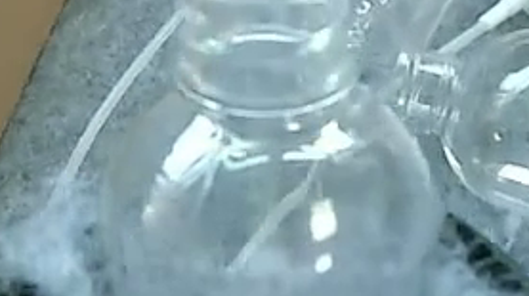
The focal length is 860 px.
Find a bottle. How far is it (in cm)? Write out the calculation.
Position in the image: (272, 216)
Endpoints: (111, 261), (421, 261)
Apparent size = 421 − 111 = 310 px
True size ≈ 4.2 cm
Distance from the camera = focal length × true size / apparent size = 860 × 4.2 / 310 = 11.7 cm
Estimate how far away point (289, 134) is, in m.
0.112
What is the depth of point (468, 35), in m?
0.231
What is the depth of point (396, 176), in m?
0.115
